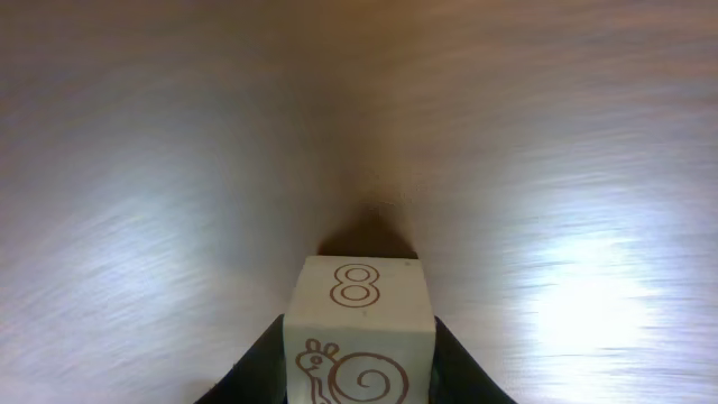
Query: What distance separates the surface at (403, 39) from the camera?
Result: 7.3 cm
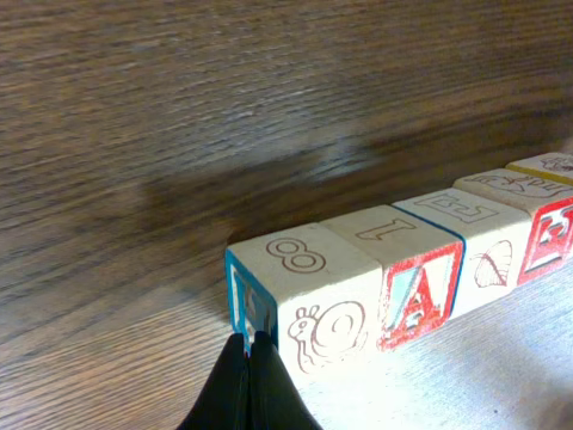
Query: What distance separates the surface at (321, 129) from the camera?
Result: 11.2 cm
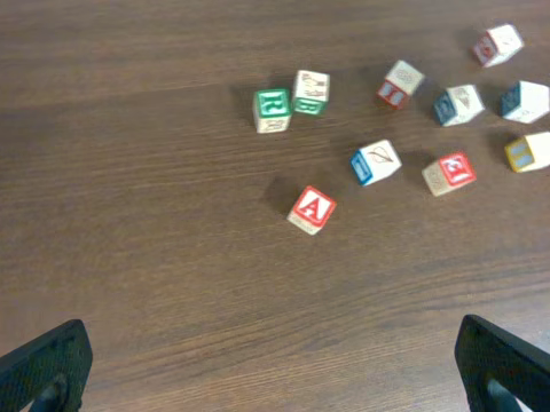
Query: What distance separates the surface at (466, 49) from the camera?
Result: 43.6 cm
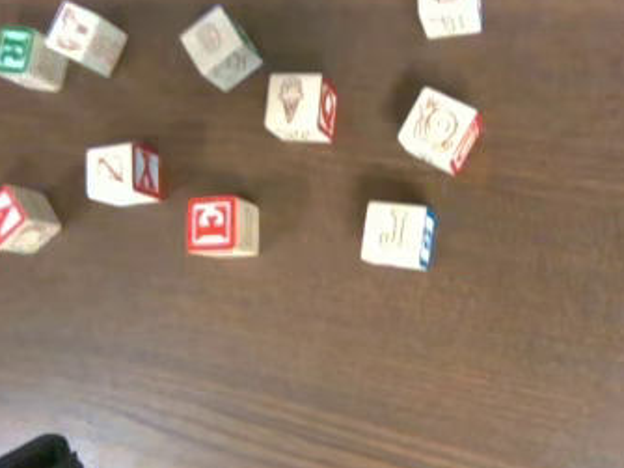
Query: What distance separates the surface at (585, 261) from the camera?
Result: 29.8 cm
